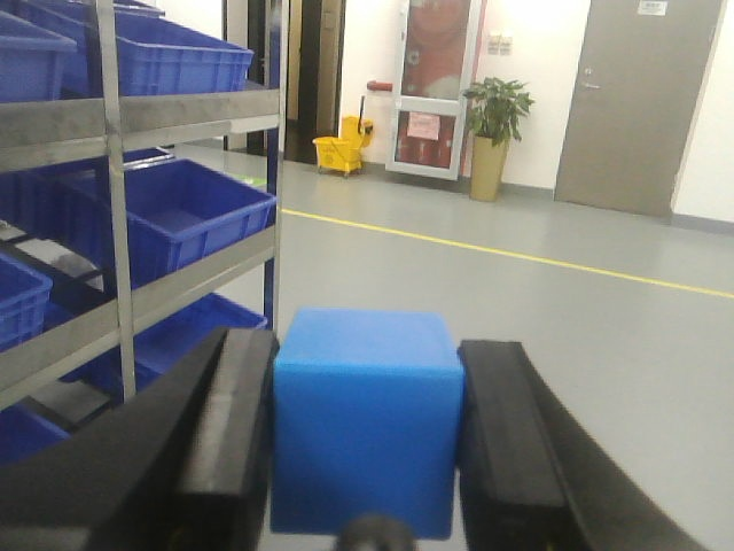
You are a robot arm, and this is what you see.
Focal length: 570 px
Query: will need to grip the blue block at (371, 381), how wide is it
A rough figure will do.
Result: It's about 3 centimeters across.
Query: Tell me the distance from the camera to the blue block at (371, 381). A rough figure will do.
Result: Approximately 10 centimeters.
